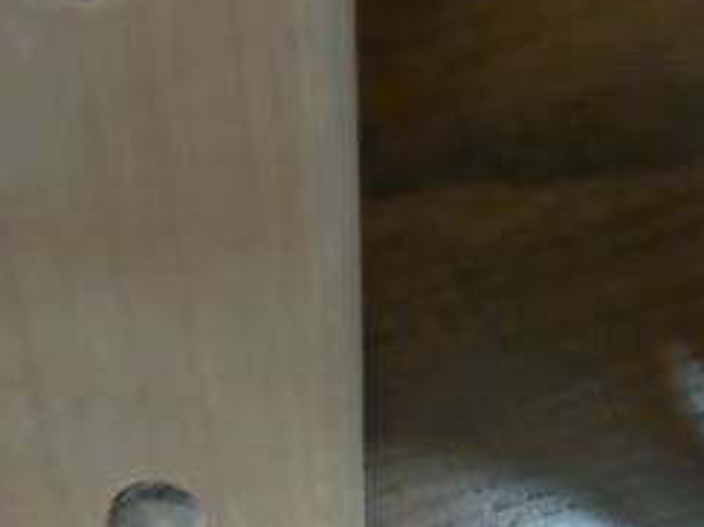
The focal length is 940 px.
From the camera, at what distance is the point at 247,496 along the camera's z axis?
74 millimetres

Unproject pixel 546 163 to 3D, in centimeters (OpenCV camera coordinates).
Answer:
(1.7, -0.9, 8.1)

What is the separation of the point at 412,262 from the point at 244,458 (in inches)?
0.93

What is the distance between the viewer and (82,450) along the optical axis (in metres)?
0.072

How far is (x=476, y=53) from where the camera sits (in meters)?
0.078

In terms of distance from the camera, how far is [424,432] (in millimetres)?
90

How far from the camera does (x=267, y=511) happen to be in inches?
2.92

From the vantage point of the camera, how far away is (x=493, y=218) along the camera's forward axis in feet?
0.272

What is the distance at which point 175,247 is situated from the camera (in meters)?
0.066

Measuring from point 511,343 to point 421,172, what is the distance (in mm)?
18

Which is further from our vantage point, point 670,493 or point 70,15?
point 670,493

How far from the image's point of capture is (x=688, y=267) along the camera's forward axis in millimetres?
84

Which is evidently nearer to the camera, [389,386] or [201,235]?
[201,235]

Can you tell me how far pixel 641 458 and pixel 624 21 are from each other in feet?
0.139

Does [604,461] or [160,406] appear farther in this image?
[604,461]

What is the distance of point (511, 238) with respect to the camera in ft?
0.274

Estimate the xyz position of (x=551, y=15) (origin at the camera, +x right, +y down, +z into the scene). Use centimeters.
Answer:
(1.6, -2.0, 7.7)

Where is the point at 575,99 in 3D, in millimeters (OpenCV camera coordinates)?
(19, -14, 79)

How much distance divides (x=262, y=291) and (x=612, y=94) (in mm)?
35
